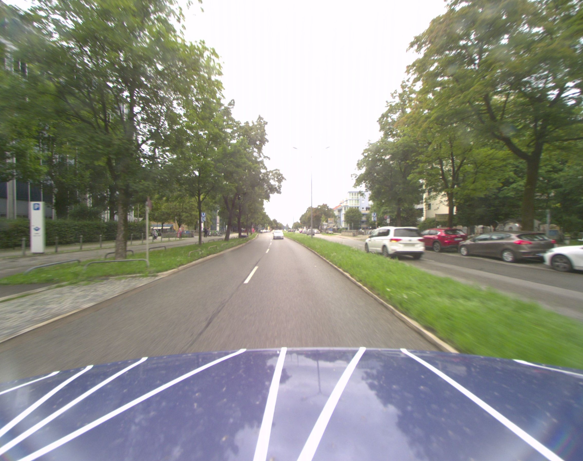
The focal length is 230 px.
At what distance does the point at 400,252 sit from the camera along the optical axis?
10.3 m

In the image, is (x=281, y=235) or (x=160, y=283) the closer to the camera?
(x=160, y=283)

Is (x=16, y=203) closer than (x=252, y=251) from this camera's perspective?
No

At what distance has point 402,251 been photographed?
10280 millimetres

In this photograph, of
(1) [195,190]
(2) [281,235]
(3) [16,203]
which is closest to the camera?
(1) [195,190]

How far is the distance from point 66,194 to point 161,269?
57.1 ft

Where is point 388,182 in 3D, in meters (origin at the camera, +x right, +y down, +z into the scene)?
(11.55, -5.65, 28.15)

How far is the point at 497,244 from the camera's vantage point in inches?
457

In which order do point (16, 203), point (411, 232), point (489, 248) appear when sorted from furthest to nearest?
point (16, 203)
point (489, 248)
point (411, 232)

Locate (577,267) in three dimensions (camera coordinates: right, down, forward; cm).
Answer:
(994, 129, 841)

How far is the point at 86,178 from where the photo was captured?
19.3m

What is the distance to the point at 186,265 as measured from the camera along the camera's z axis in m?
10.2

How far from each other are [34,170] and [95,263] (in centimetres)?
1196

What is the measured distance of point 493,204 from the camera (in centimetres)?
3092

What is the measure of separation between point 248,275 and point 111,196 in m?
27.9

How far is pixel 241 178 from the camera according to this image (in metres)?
22.8

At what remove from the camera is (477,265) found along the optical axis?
1099 cm

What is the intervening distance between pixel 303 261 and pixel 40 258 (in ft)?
43.2

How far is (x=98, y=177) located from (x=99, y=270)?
23.2 metres

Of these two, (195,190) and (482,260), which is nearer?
(482,260)

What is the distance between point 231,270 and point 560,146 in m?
20.0

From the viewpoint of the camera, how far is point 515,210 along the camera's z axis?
30.9 meters

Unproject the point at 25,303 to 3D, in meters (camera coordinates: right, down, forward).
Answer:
(-6.35, 1.73, 5.35)
